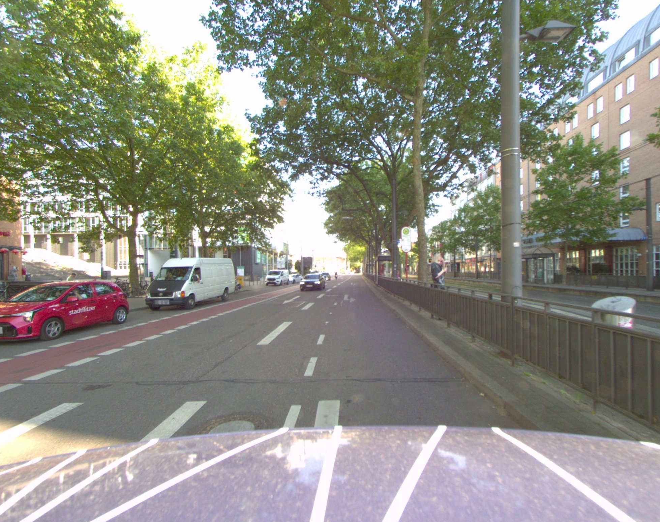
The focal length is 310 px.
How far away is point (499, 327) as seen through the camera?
4480mm

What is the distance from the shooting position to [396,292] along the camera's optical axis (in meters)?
14.6

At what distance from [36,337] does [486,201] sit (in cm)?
4083

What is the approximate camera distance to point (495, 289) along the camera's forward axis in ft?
80.0

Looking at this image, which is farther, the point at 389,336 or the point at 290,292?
the point at 290,292

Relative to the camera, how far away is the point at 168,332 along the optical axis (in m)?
9.21

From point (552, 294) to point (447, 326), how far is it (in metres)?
17.1

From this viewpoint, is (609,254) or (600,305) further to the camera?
(609,254)

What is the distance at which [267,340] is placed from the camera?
7.65 m

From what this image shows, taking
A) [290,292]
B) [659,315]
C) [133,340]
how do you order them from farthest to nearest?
[290,292] > [659,315] > [133,340]

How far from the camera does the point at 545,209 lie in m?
25.4

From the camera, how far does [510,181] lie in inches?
176

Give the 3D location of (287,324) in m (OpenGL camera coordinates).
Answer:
(-1.37, -2.06, -9.87)

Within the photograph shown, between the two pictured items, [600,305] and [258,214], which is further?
[258,214]

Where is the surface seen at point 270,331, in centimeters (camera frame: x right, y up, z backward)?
(-169, -204, -881)

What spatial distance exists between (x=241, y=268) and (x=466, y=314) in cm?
5667

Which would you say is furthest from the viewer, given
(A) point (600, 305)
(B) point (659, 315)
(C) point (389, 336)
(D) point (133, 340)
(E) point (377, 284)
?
(E) point (377, 284)

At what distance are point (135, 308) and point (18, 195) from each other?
38.8ft

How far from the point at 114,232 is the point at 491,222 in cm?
3754

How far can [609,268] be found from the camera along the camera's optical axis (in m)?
33.6

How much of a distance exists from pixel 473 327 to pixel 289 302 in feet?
42.9

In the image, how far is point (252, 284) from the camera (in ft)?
134

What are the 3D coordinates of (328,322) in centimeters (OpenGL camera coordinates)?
(-4, -205, -1014)
